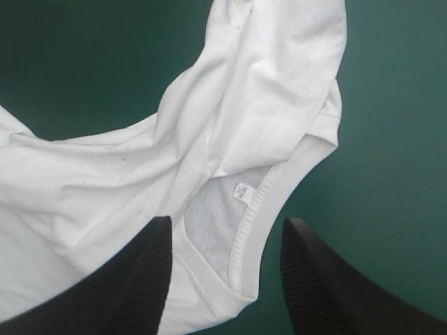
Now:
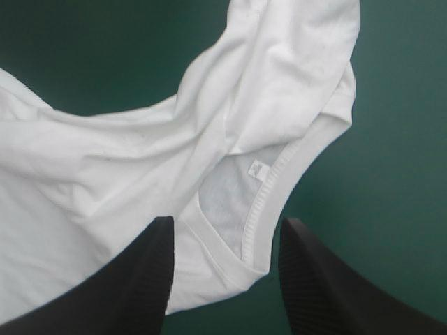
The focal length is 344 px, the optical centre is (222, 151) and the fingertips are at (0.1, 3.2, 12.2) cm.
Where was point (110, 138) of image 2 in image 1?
[89, 165]
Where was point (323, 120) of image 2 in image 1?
[308, 141]
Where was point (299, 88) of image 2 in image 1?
[284, 108]
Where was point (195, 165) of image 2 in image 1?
[178, 190]
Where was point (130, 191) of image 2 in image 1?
[113, 220]
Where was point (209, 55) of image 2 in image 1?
[187, 76]
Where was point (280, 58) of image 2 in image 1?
[263, 75]
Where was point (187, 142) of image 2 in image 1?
[169, 167]
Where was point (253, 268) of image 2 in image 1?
[241, 294]
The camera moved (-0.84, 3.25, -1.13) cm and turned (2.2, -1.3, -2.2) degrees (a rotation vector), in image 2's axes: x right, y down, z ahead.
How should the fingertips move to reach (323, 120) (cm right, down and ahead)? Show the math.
In image 1: (308, 141)
Lens distortion: small
With the camera's turn undone = (308, 141) rotated by (-2.2, 1.3, 2.2) degrees = (316, 158)
Parallax in y = 158 - 120 = 38 px
Pixels from centre = 158 - 151 = 7 px
Depth = (focal length * move down - pixels from centre * move ahead) / parallax = (344 * 3.25 - 7 * (-1.13)) / 38 = (1118 - (-7.91)) / 38 = 1125.91 / 38 = 29.6 cm
Right of the camera = (x - centre x) * depth / focal length = (323 - 222) * 29.6 / 344 = 8.7 cm
Down from the camera = (y - centre y) * depth / focal length = (120 - 151) * 29.6 / 344 = -2.7 cm
Offset = (right, down, depth) - fingertips = (8.7, -2.7, 29.6) - (0.1, 3.2, 12.2) = (8.6, -5.9, 17.4) cm
Between the fingers? no
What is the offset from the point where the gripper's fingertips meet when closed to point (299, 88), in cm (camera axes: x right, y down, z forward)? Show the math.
In image 1: (284, 108)
Lens distortion: small
With the camera's turn undone = (284, 108) rotated by (-2.2, 1.3, 2.2) degrees = (293, 124)
Parallax in y = 124 - 88 = 36 px
Pixels from centre = 124 - 151 = -27 px
Depth = (focal length * move down - pixels from centre * move ahead) / parallax = (344 * 3.25 - (-27) * (-1.13)) / 36 = (1118 - 30.51) / 36 = 1087.49 / 36 = 30.2 cm
Right of the camera = (x - centre x) * depth / focal length = (299 - 222) * 30.2 / 344 = 6.8 cm
Down from the camera = (y - centre y) * depth / focal length = (88 - 151) * 30.2 / 344 = -5.5 cm
Offset = (right, down, depth) - fingertips = (6.8, -5.5, 30.2) - (0.1, 3.2, 12.2) = (6.7, -8.7, 18.0) cm
Between the fingers? no
